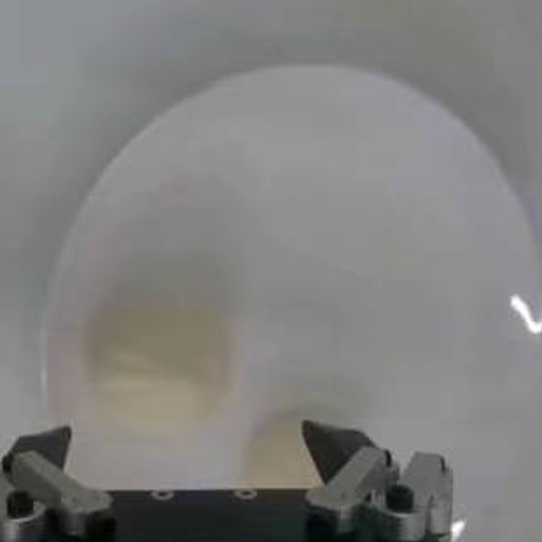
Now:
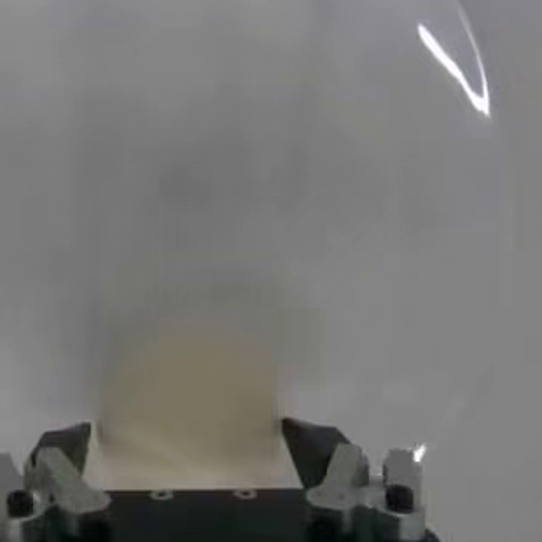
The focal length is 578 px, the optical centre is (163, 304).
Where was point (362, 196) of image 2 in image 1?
[442, 342]
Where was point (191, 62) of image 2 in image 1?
[344, 239]
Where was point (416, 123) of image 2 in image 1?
[488, 299]
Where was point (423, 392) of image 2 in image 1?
[465, 487]
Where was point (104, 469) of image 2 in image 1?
hidden
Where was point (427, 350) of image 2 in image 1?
[472, 457]
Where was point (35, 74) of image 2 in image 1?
[246, 236]
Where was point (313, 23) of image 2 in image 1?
[428, 225]
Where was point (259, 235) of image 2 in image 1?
[368, 358]
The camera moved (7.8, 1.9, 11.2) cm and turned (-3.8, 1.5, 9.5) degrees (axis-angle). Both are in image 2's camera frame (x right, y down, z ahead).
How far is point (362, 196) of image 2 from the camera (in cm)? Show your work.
Match in image 1: (442, 342)
Lens distortion: small
Corrected for the turn = (442, 342) rotated by (3.8, -1.5, -9.5) degrees = (423, 259)
Parallax in y = 259 - 196 = 63 px
Pixels from centre = 259 - 304 = -45 px
Depth = (focal length * move down - pixels from centre * move ahead) / parallax = (578 * 1.9 - (-45) * 11.2) / 63 = (1098.2 - (-504)) / 63 = 1602.2 / 63 = 25.4 cm
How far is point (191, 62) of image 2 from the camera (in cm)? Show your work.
Match in image 1: (344, 239)
Lens distortion: small
Corrected for the turn = (344, 239) rotated by (3.8, -1.5, -9.5) degrees = (313, 173)
Parallax in x = 313 - 191 = 122 px
Pixels from centre = 313 - 163 = 150 px
Depth = (focal length * move right - pixels from centre * move ahead) / parallax = (578 * 7.8 - 150 * 11.2) / 122 = (4508.4 - 1680) / 122 = 2828.4 / 122 = 23.2 cm
